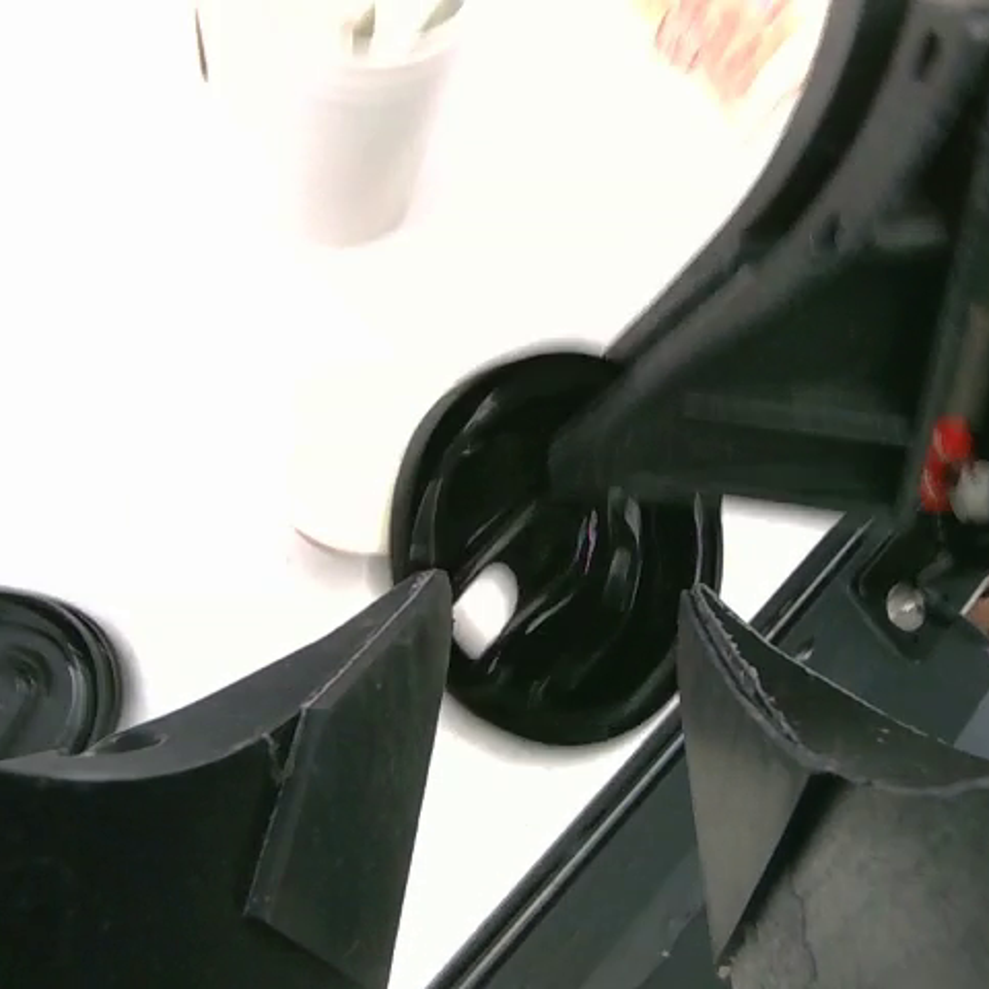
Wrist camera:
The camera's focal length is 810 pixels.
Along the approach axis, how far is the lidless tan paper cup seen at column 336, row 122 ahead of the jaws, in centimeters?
24.8 cm
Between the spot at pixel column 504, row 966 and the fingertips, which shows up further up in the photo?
The fingertips
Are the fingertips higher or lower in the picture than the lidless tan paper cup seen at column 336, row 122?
Lower
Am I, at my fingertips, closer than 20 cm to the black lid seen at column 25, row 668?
No
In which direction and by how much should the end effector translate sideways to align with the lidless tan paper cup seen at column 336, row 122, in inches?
Left: 4.0 in
